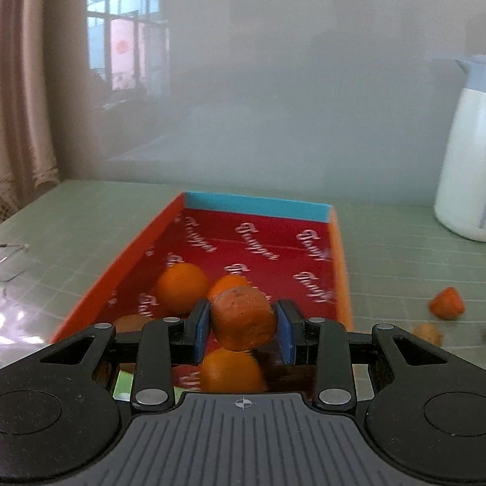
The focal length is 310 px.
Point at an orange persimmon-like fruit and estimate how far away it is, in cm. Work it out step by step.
Position in the image: (242, 317)
Opposite edges: (229, 289), (255, 347)
Size in pixels = √((255 - 229)² + (347 - 289)²) = 64 px
Actual size ≈ 2.7 cm
Distance from the camera = focal length × actual size / size in pixels = 310 × 2.7 / 64 = 13.1 cm
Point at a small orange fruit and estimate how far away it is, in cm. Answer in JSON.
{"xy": [182, 285], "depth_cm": 23.7}
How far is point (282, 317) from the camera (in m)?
0.12
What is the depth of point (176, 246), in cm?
34.1
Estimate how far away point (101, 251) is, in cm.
34.4
